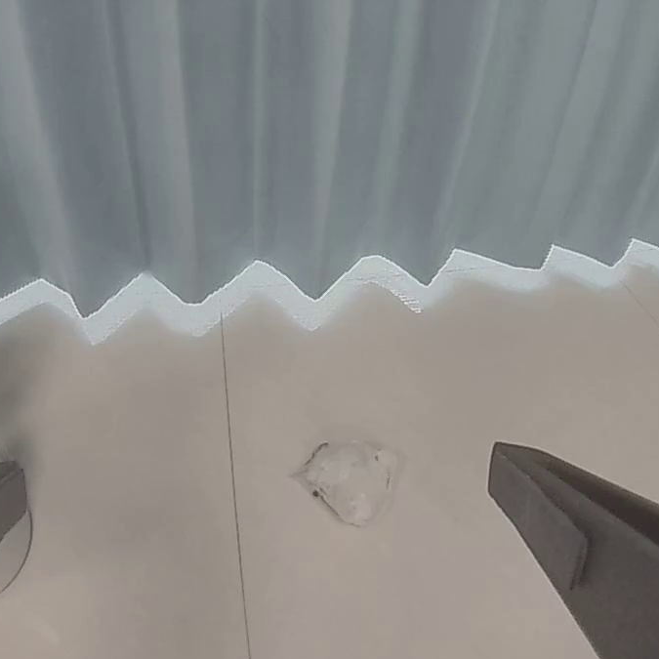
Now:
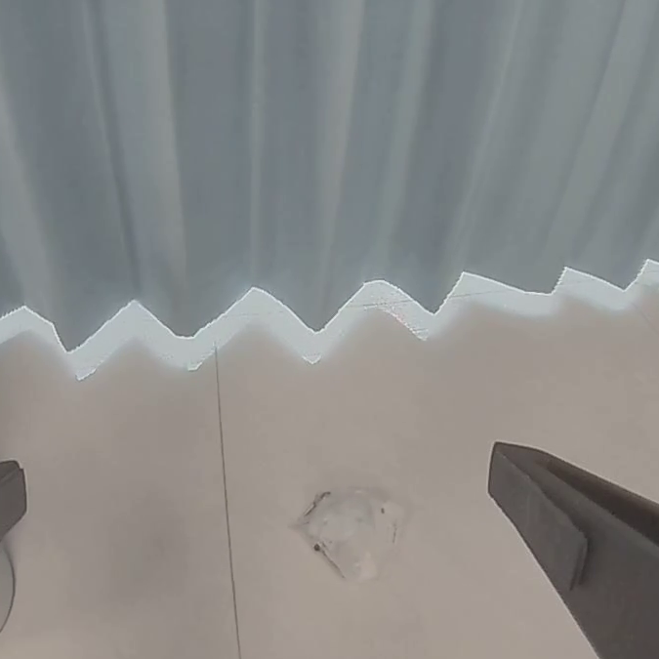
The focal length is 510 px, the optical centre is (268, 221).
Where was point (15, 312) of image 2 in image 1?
[33, 284]
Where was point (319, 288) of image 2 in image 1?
[316, 259]
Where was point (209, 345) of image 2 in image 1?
[215, 312]
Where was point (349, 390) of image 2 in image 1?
[346, 354]
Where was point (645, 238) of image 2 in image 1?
[629, 218]
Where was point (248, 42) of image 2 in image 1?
[252, 30]
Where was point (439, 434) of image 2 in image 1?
[431, 395]
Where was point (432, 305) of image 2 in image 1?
[425, 278]
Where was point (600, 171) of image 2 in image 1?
[583, 151]
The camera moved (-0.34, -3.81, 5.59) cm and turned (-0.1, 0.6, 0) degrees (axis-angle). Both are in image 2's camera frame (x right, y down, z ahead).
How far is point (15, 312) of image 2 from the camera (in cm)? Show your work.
In image 1: (33, 284)
Lens distortion: too large to triangulate
Depth ~ 79.8 cm
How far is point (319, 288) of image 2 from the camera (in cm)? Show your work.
In image 1: (316, 259)
Lens distortion: small
Without the rotation = (316, 259) rotated by (0.1, -0.6, 0) degrees = (311, 258)
Disparity in y = 258 - 288 = -30 px
Pixels from centre = 258 - 221 = 37 px
Depth = (focal length * move down - pixels from centre * move ahead) / disparity = (510 * (-3.81) - 37 * 5.59) / (-30) = (-1943.1 - 206.83) / (-30) = -2149.93 / (-30) = 71.7 cm
